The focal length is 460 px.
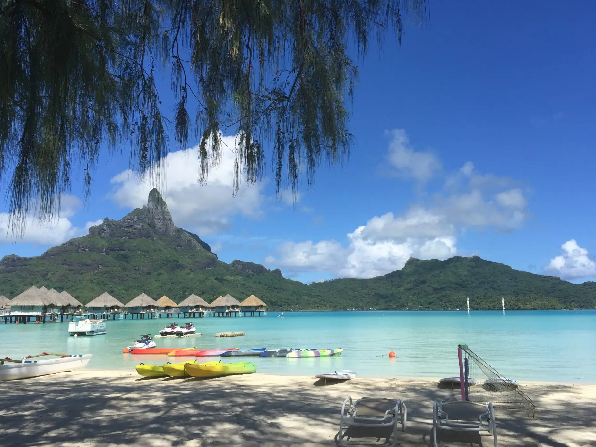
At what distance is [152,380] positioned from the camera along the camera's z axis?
8979mm

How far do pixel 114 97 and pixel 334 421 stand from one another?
12.6 feet

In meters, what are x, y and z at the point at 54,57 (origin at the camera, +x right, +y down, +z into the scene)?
(-1.44, -0.98, 2.74)

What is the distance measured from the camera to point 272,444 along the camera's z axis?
414cm

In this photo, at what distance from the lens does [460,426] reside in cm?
400

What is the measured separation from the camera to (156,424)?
4866mm

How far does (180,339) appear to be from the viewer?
87.8 feet

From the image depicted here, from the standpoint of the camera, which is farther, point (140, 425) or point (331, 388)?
point (331, 388)

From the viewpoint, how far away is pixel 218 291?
262 feet

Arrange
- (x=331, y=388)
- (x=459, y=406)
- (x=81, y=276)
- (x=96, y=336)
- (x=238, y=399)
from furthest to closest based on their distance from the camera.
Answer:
1. (x=81, y=276)
2. (x=96, y=336)
3. (x=331, y=388)
4. (x=238, y=399)
5. (x=459, y=406)

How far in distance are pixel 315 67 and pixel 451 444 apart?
11.3ft

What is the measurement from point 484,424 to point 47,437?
403cm

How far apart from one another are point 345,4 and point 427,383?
6.67 meters

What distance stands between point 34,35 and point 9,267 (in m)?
87.7

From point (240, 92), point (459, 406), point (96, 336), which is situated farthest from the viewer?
point (96, 336)

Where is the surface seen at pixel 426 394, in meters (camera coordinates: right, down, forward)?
(1.95, 2.60, 7.01)

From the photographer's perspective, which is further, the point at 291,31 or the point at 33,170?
the point at 291,31

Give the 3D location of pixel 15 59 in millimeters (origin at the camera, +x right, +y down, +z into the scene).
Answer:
(-1678, -973, 2758)

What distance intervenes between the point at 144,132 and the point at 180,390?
5.22 meters

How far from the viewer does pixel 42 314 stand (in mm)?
48601

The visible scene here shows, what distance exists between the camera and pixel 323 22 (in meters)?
3.69

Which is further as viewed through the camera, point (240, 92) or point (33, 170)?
point (240, 92)

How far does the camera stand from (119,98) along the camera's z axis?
336cm
